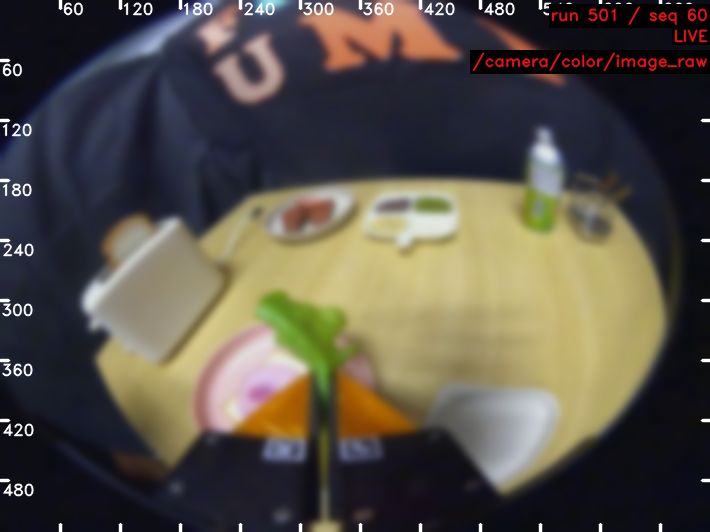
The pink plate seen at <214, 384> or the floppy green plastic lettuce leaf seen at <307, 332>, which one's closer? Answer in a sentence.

It looks like the floppy green plastic lettuce leaf is nearer.

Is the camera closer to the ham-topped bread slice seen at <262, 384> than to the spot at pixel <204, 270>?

Yes

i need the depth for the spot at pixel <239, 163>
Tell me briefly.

Close to 0.876 m.

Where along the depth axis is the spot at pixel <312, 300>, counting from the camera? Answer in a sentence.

The depth is 0.318 m.

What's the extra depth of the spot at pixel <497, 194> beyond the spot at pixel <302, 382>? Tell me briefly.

Around 0.296 m deeper.

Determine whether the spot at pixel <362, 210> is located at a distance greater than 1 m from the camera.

No

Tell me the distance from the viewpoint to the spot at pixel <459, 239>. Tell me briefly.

Roughly 0.341 m.

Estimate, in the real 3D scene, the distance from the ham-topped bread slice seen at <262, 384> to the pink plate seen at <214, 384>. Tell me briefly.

roughly 0.080 m

